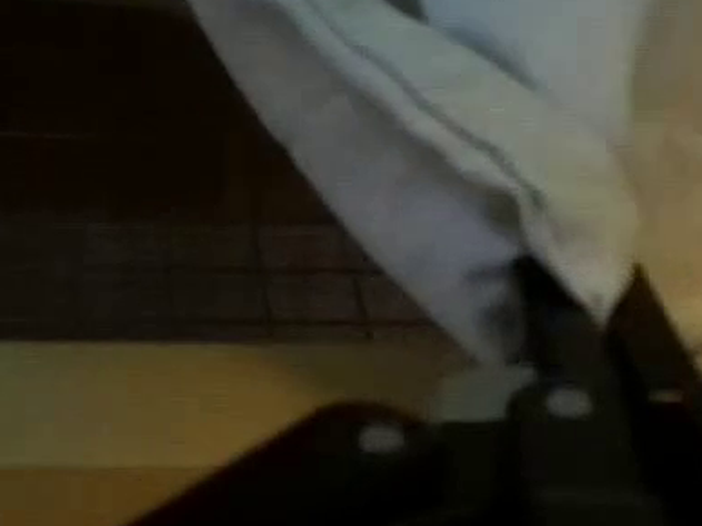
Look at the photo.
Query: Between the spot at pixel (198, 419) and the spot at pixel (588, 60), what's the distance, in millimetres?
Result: I get 78 millimetres.
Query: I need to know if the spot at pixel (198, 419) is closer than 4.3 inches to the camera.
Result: no
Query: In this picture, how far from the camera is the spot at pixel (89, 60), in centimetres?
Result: Maybe 47.2 centimetres.
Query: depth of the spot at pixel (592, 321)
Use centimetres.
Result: It's 15.0 centimetres away.
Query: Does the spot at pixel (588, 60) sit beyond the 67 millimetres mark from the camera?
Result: yes
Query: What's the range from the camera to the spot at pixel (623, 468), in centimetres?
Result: It's 11.6 centimetres away.
